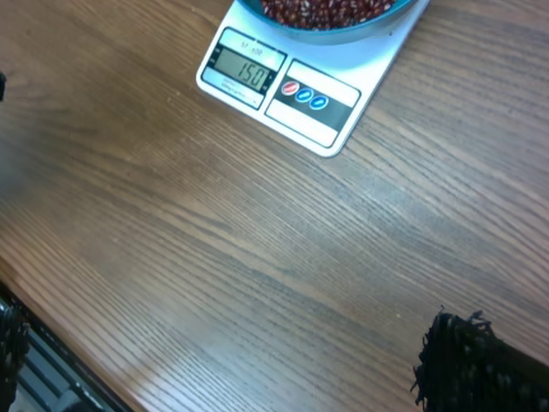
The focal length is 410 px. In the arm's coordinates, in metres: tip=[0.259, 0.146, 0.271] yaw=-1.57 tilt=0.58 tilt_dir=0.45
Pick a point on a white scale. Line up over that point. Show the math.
White scale: at (301, 86)
Spot straight below the gripper: (318, 250)
Offset right in the picture ≈ -0.011 m
Offset up in the picture ≈ 0.143 m
Picture right, in the arm's axes = (cos(yaw), sin(yaw)) = (cos(-1.57), sin(-1.57)) = (0.001, -1.000)
Picture up, in the arm's axes = (-sin(yaw), cos(yaw)) = (1.000, 0.001)
Move = offset right × picture right + offset up × picture up = -0.011 × (0.001, -1.000) + 0.143 × (1.000, 0.001) = (0.143, 0.011) m
Goal = tip + move = (0.259, 0.146) + (0.143, 0.011) = (0.402, 0.157) m
Distance to move = √(0.143² + 0.011²) = 0.143 m
Already lined up (within 0.02 m)? 0.143 ≥ 0.02, so no
